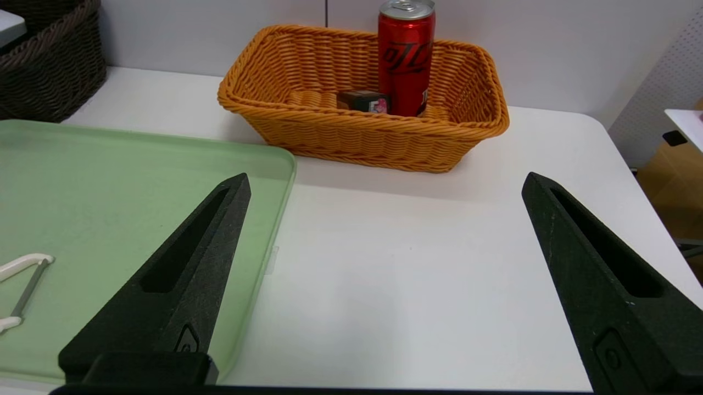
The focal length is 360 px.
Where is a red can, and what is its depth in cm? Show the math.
Position in the image: (406, 17)
Edge pixels: (379, 58), (431, 58)
Apparent size = 431 - 379 = 52 px
Physical size ≈ 5.2 cm
Depth = focal length * physical size / apparent size = 360 * 5.2 / 52 = 36.0 cm
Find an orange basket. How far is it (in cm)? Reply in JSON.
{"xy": [301, 63], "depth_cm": 48.6}
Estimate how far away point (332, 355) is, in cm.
26.9
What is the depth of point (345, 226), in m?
0.36
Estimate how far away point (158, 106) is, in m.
0.49
